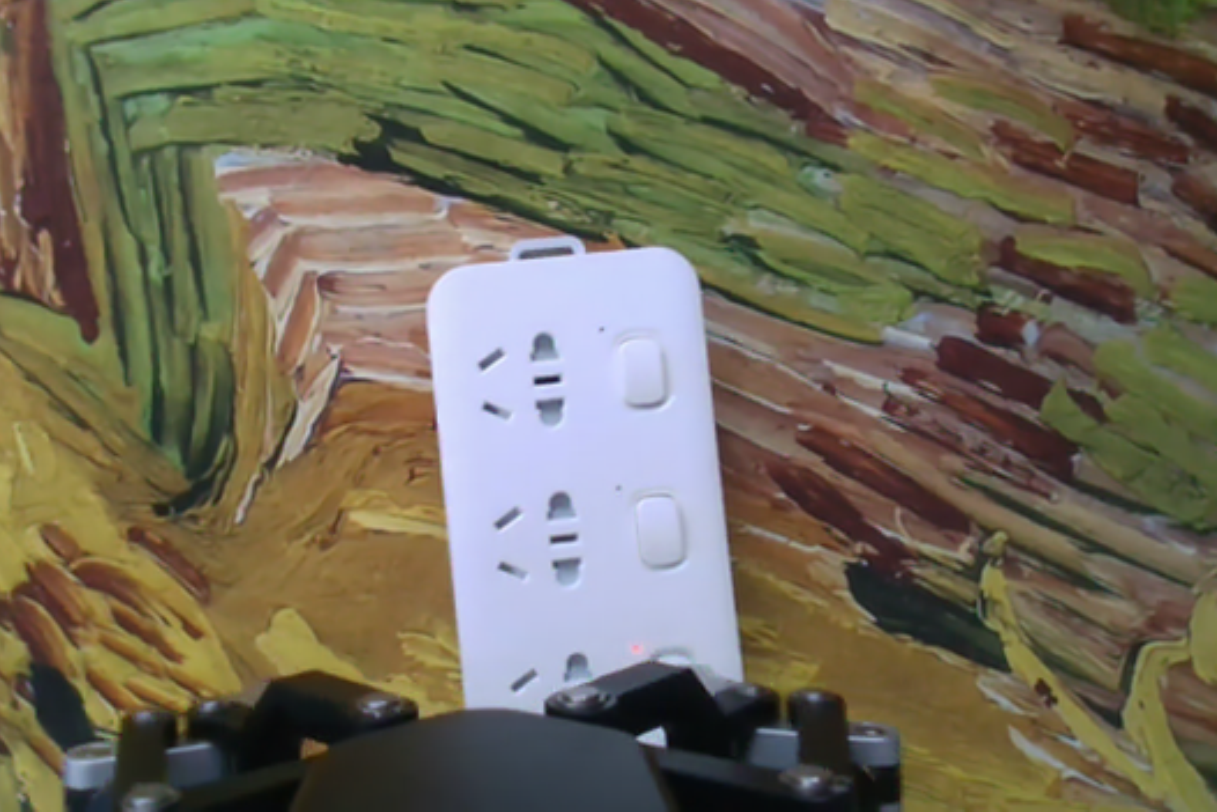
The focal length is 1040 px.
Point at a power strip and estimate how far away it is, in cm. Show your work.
Location: (593, 591)
Opposite edges: (445, 486), (717, 455)
Size in the image = √((717 - 445)² + (486 - 455)²) = 274 px
Actual size ≈ 7.1 cm
Depth = focal length · actual size / size in the image = 1040 · 7.1 / 274 = 26.9 cm
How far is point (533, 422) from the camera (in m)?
0.267
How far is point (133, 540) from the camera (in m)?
0.291
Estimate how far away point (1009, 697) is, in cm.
30.3
